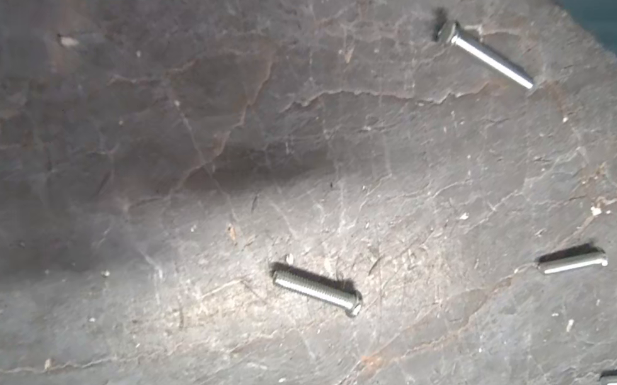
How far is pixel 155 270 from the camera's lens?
0.136m

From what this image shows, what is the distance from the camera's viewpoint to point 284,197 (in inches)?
5.52

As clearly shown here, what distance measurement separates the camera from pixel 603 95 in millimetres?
162

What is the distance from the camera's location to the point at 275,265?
146 mm

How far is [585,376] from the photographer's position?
7.96 inches

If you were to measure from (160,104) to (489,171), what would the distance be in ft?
0.387

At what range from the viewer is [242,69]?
12.7cm

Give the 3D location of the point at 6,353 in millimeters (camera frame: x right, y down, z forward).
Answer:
(-85, 43, 132)

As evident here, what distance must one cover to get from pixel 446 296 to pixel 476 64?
86 mm

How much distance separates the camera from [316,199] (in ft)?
0.469

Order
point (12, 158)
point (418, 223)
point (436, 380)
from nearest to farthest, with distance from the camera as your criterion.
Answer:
point (12, 158), point (418, 223), point (436, 380)

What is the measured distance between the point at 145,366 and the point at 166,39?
0.312 feet

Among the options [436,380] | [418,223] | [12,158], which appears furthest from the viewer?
[436,380]

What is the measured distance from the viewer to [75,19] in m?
0.115

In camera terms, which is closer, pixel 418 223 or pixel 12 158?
pixel 12 158

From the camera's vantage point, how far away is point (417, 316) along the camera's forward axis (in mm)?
166

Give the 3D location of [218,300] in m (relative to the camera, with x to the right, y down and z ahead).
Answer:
(-0.029, 0.033, 0.143)

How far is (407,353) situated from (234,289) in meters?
0.076

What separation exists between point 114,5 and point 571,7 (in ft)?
0.469

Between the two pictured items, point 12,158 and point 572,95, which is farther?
point 572,95

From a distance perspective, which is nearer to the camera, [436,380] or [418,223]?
[418,223]

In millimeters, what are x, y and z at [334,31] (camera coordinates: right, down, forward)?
(9, -47, 131)

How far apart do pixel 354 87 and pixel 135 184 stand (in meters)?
0.072
